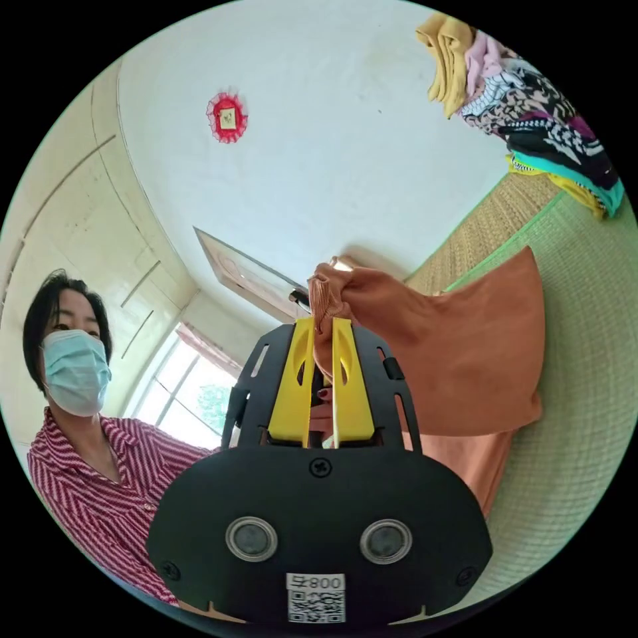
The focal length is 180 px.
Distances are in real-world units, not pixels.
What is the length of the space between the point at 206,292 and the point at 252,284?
59.31 inches

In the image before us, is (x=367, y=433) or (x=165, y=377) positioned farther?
(x=165, y=377)

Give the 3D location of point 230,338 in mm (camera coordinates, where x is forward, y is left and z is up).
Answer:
(2622, 1304, -175)

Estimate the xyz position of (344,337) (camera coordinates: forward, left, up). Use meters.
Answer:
(0.102, -0.016, -0.006)

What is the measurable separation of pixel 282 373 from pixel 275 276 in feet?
4.46

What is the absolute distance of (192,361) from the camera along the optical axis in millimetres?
2601

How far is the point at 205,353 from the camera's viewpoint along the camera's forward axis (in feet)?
8.10

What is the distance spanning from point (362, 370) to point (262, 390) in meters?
0.05

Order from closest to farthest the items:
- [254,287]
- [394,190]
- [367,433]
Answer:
1. [367,433]
2. [394,190]
3. [254,287]

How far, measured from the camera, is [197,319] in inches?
101.82

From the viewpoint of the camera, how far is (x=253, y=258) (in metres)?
1.27

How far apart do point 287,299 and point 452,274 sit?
1.34m

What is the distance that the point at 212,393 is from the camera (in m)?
2.49

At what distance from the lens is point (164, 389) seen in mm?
2376

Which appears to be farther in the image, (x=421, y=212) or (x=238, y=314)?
(x=238, y=314)

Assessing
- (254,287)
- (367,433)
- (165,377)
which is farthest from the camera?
(165,377)

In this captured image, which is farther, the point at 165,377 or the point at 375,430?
the point at 165,377

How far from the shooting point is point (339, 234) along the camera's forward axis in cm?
79.6

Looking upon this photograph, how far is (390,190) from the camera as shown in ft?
1.71

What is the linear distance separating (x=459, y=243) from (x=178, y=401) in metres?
3.64

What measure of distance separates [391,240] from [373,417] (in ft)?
2.63

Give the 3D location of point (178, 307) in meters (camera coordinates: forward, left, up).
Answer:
(2.445, 2.187, 0.311)

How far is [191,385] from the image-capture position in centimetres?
249.9
